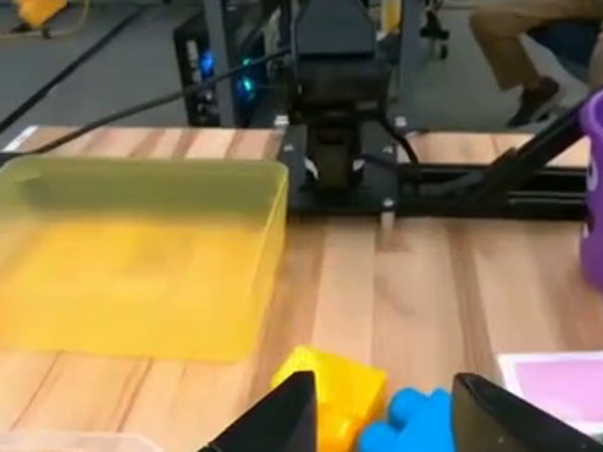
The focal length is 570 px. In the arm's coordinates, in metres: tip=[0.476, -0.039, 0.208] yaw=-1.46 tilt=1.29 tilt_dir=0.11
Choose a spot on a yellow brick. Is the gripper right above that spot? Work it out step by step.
Yellow brick: pixel (334, 400)
Going straight down, the gripper lands: below the image
Error right in the image ≈ -0.017 m
Error up in the image ≈ 0.166 m
Image right, in the arm's axes = (cos(yaw), sin(yaw)) = (cos(-1.46), sin(-1.46)) = (0.111, -0.994)
Image up, in the arm's axes = (-sin(yaw), cos(yaw)) = (0.994, 0.111)
Move = error right * image right + error up * image up = -0.017 * (0.111, -0.994) + 0.166 * (0.994, 0.111) = (0.163, 0.035) m
Target = tip + move = (0.476, -0.039) + (0.163, 0.035) = (0.639, -0.004) m
Distance to move = sqrt(0.163^2 + 0.035^2) = 0.167 m
Lined up (within 0.02 m)? 0.167 >= 0.02, so no
